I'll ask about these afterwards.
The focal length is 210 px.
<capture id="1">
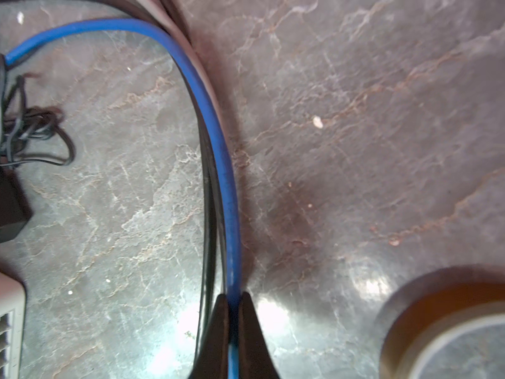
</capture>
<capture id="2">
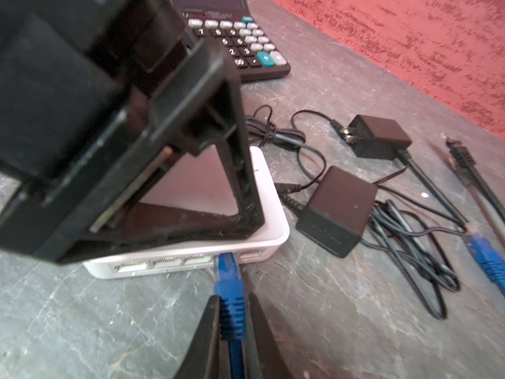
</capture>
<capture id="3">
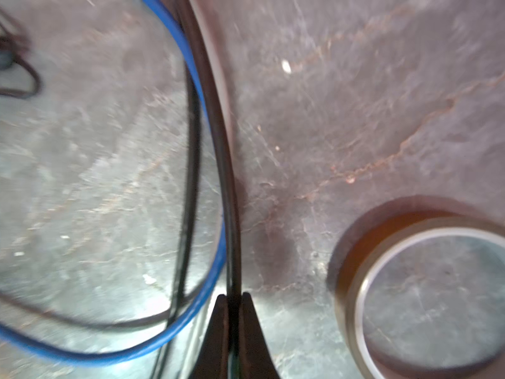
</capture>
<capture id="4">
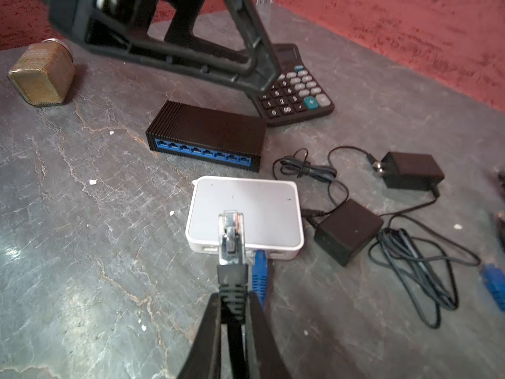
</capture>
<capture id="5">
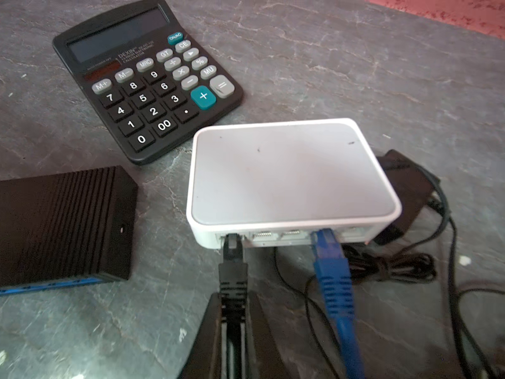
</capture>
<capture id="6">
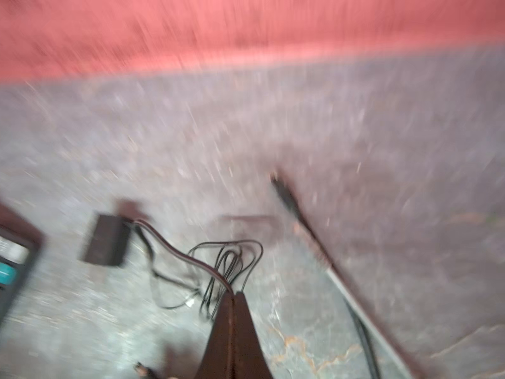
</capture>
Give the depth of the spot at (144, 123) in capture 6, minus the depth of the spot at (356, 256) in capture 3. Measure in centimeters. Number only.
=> 16.2
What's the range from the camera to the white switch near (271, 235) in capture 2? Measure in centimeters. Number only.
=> 11.5
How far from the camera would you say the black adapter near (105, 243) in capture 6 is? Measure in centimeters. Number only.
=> 20.0
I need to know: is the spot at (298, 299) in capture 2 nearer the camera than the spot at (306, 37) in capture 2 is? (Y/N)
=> Y
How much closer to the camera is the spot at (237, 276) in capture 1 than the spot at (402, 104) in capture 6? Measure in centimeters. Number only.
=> 15.9
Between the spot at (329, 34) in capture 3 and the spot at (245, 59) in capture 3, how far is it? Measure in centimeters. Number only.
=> 4.4
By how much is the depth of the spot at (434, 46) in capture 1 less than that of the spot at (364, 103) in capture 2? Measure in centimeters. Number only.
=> 20.9
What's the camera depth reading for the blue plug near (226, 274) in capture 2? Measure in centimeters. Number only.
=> 10.2
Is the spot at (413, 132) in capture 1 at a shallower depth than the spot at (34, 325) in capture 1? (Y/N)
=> Y
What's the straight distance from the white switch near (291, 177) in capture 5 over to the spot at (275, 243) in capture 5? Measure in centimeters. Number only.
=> 3.4
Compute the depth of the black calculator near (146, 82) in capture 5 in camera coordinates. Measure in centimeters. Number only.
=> 18.3
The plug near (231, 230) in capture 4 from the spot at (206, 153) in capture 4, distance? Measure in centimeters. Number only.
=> 16.8
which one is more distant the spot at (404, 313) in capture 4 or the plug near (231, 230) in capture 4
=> spot at (404, 313) in capture 4
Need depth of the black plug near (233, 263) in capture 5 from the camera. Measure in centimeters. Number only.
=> 9.6
